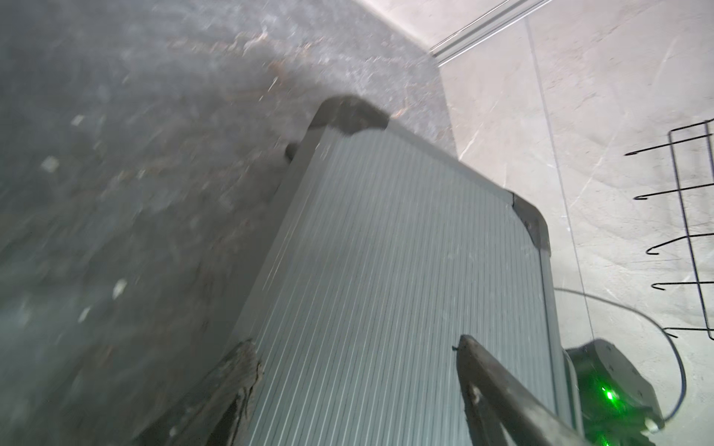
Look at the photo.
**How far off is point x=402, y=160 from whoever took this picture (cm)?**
Around 18.6 cm.

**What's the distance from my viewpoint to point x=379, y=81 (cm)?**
Around 38.8 cm.

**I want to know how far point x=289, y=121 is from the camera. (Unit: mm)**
Around 247 mm.

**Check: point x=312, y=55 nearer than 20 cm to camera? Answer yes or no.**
No.

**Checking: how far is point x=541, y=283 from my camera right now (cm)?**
Around 21.8 cm.

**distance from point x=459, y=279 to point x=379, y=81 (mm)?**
Around 322 mm.

